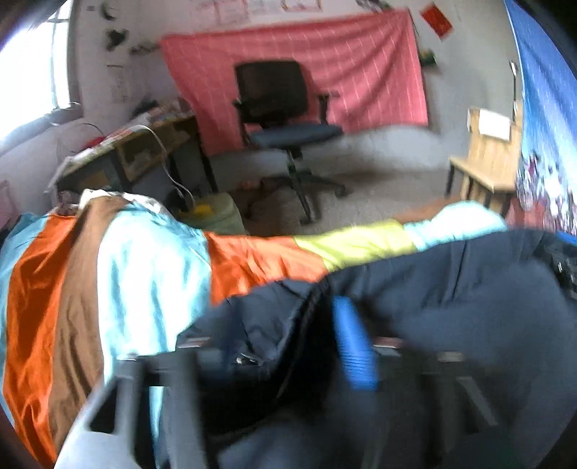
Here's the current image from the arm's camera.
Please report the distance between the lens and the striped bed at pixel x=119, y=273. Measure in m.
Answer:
0.229 m or so.
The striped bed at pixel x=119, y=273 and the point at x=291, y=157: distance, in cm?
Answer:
Approximately 115.5 cm.
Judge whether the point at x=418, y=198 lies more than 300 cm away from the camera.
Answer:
No
